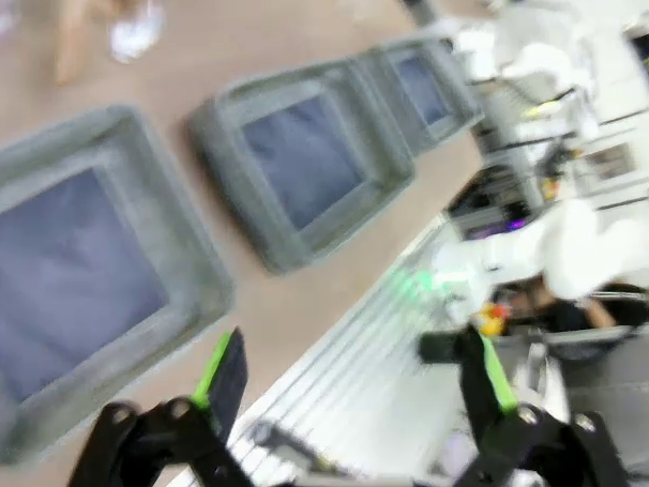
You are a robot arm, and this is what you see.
Query: Is it point (166, 444) or point (247, 81) that's closer to the camera?
Result: point (166, 444)
Query: Verify: point (391, 77) has smaller depth from the camera than point (68, 173).
Result: No
Query: What's the spatial distance between point (479, 468) and point (247, 81)? Use inches.
Result: 17.4
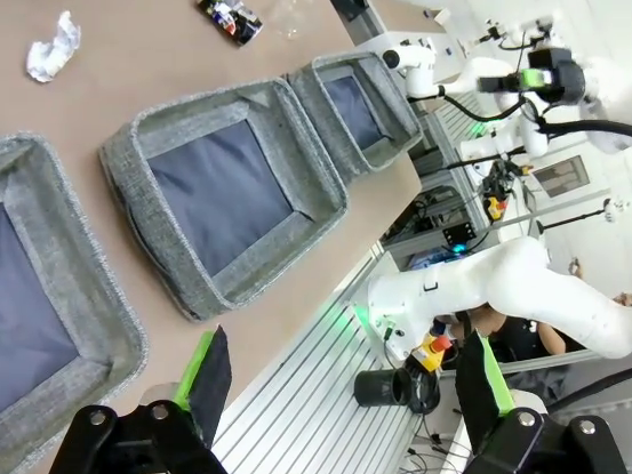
Query: Is it point (244, 320) or point (9, 358) that's closer to the camera?
Result: point (9, 358)
Query: Verify: point (152, 193) has smaller depth from the camera than point (352, 452).
Result: Yes
Query: What's the spatial distance between point (244, 320) and point (352, 452)? Use inches.
Result: 17.2
